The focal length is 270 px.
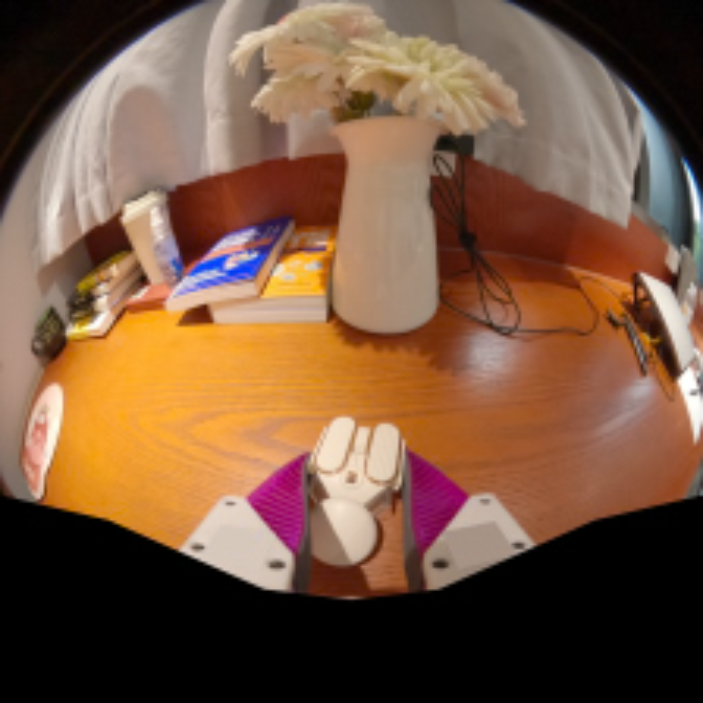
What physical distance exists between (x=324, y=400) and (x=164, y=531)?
194 millimetres

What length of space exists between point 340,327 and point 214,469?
0.646 ft

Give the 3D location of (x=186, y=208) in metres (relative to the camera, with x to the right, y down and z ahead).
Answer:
(-0.312, -0.268, 0.395)

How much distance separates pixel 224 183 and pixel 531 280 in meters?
0.552

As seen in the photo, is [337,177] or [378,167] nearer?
[378,167]

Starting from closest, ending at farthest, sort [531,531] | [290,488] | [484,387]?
[290,488] < [531,531] < [484,387]

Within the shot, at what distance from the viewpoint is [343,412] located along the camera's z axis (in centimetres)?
23.1

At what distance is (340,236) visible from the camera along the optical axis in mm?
267

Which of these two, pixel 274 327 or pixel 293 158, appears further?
pixel 293 158

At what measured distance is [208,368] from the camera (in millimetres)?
271

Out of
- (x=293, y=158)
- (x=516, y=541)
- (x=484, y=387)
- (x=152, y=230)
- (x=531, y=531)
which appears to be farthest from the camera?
(x=293, y=158)

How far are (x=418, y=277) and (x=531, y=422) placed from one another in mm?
180

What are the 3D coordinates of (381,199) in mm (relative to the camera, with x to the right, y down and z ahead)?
(26, -133, 215)

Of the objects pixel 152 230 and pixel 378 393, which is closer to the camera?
pixel 378 393

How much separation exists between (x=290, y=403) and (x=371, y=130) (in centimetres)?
24.1

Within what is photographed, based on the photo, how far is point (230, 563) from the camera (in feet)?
0.185

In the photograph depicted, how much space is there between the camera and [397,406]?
0.764ft

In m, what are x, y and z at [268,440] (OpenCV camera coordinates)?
(-0.070, 0.075, 0.213)

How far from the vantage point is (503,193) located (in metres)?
0.356

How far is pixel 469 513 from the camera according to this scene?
3.35 inches

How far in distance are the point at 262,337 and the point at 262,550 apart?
0.260 meters

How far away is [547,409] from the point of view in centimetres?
21.4

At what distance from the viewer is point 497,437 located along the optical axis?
0.202 metres
